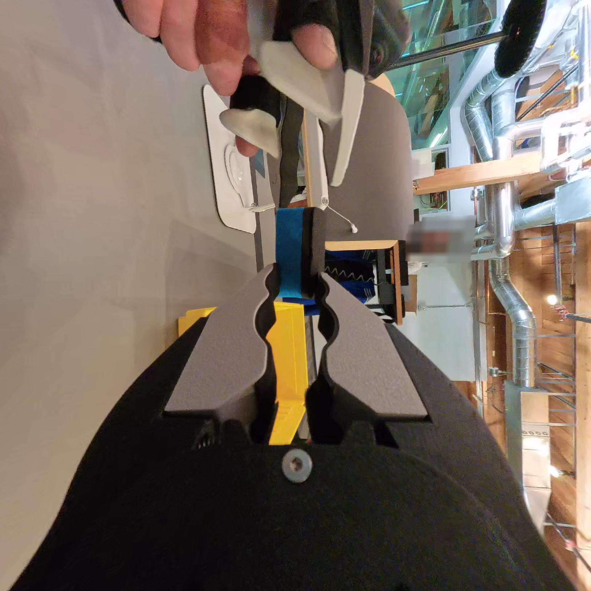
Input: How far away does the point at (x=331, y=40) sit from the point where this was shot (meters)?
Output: I'd say 0.123 m.
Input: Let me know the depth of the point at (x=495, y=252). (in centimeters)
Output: 278.5 cm.
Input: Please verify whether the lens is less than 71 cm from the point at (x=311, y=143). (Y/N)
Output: Y
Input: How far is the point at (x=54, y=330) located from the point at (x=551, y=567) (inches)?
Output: roughly 10.2 in
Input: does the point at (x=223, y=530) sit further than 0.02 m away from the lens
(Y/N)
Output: Y
